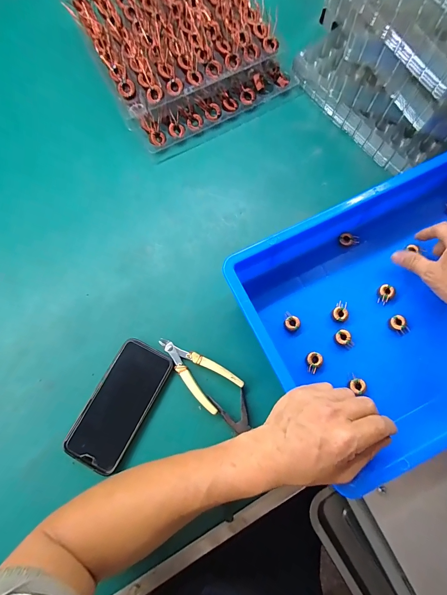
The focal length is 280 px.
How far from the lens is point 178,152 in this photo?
0.48 meters

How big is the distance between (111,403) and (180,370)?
0.323ft

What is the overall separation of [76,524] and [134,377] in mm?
159

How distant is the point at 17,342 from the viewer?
40.7 centimetres

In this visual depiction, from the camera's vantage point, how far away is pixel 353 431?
0.806 ft

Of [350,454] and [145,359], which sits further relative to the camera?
[145,359]

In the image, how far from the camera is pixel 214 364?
0.38 meters

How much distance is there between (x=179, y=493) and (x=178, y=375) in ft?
0.47

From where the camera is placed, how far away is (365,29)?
1.261ft

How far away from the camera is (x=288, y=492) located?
1.142 ft

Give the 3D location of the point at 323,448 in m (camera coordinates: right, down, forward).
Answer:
(0.089, 0.134, 0.247)

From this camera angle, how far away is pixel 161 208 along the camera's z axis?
17.97 inches

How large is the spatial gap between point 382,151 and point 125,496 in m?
0.58

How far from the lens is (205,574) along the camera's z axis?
382mm

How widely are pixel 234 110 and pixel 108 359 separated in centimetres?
44.9

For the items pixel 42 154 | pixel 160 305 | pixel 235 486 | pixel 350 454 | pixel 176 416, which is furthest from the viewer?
pixel 42 154

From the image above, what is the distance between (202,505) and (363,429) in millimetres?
167

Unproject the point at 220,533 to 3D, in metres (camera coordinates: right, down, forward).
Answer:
(-0.004, 0.292, 0.343)

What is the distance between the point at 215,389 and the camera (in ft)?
1.24

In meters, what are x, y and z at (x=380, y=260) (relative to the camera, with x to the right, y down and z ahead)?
(0.229, -0.053, 0.414)

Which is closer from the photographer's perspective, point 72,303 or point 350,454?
point 350,454

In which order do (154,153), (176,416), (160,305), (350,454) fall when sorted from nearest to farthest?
(350,454)
(176,416)
(160,305)
(154,153)

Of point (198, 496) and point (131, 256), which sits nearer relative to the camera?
point (198, 496)
